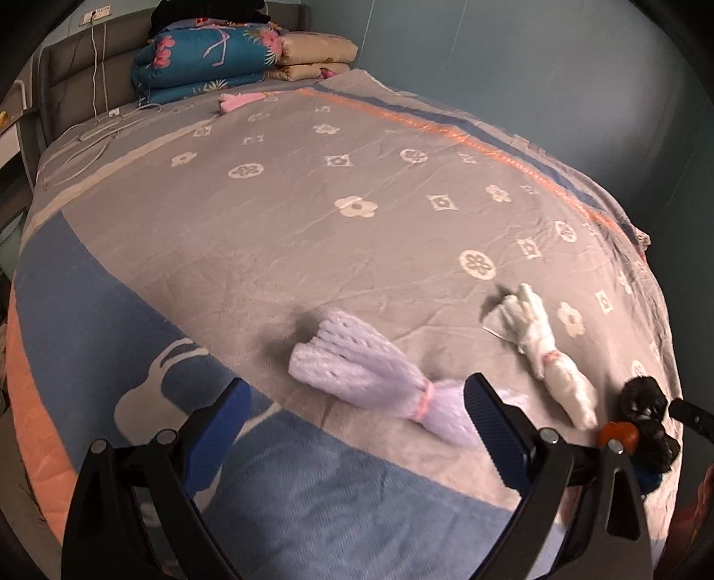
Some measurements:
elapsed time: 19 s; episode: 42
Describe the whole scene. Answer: A bed with a grey, blue and orange patterned cover fills most of the view, with folded bedding and a white cable near the headboard. A lilac netted bundle, a white bundle and a black bundle lie on the near part of the bed. Two dark gripper jaws with blue inner pads reach in from the bottom.
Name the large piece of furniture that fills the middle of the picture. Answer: A bed
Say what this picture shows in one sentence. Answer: A gripper is held over a patterned bed on which lilac, white and black bundles are lying.
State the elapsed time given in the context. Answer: 19 s
How much greater is the camera distance to the grey patterned cover near (312, 222) than to the spot at (206, 278)? Answer: 6.9 centimetres
